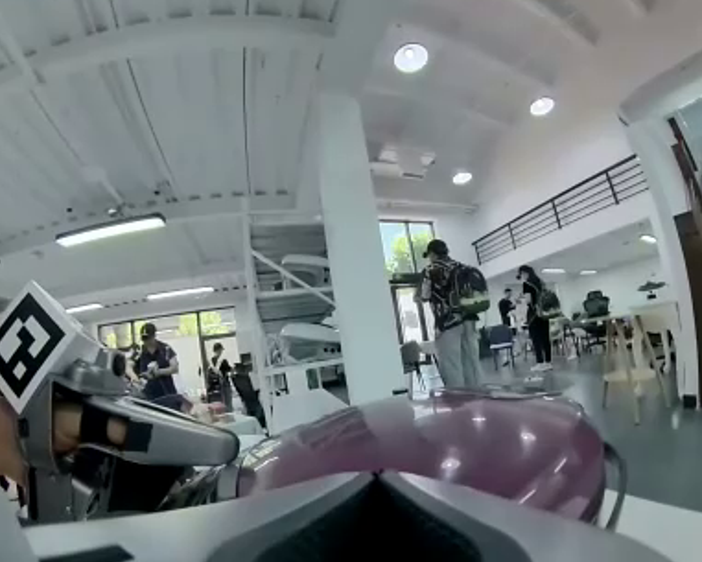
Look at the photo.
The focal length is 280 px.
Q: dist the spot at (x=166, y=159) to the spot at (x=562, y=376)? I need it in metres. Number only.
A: 4.93
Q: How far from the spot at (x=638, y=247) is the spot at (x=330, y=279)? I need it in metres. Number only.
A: 7.28
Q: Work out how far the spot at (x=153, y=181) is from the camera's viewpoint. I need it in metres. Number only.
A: 2.51
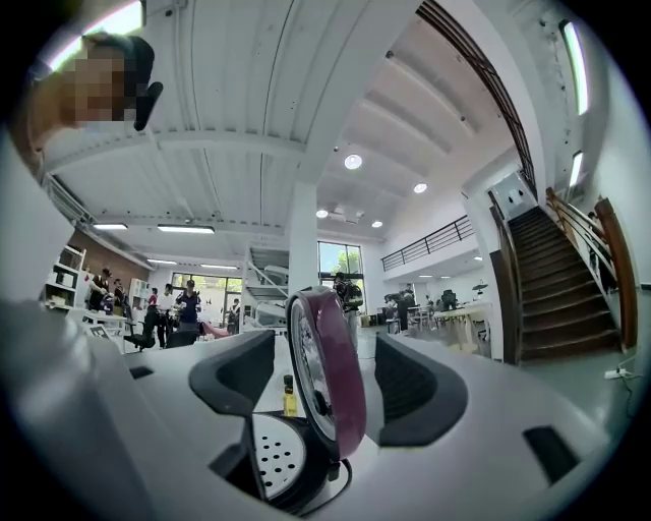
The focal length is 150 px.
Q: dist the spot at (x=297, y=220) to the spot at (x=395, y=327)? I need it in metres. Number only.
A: 4.60
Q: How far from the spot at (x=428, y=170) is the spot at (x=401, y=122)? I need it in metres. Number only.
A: 2.81
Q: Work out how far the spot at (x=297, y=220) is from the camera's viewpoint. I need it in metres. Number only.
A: 1.59
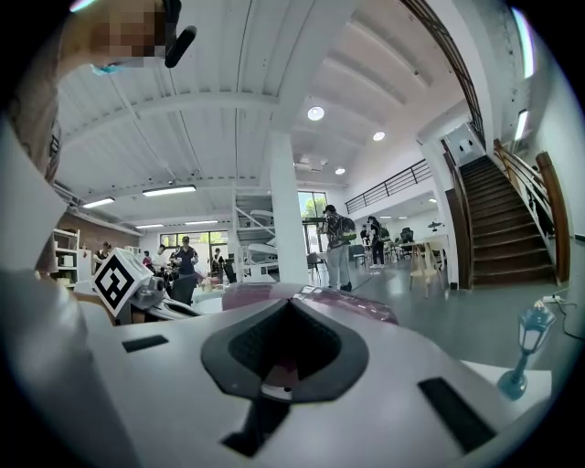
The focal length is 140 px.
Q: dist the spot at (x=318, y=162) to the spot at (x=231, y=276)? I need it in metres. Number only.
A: 6.46
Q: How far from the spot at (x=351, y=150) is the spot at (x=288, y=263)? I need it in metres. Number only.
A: 7.85
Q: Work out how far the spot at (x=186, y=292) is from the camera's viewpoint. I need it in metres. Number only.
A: 1.23
